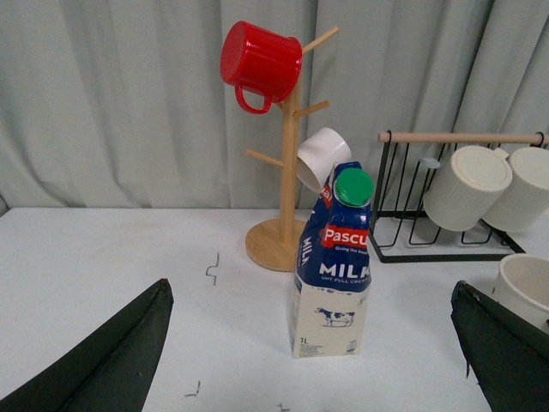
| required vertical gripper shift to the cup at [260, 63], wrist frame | up: 2.5cm |
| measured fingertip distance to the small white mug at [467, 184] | 39.1cm |
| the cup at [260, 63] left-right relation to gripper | left |
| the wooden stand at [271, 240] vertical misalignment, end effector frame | down: 23.6cm |
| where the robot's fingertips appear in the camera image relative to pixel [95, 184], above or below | below |
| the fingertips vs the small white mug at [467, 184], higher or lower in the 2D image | lower |
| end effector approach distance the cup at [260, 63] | 30.3cm |
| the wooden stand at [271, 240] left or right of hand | left |
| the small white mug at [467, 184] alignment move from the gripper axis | right: 22.8cm; down: 11.1cm |
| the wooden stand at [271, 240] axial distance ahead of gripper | 36.0cm |
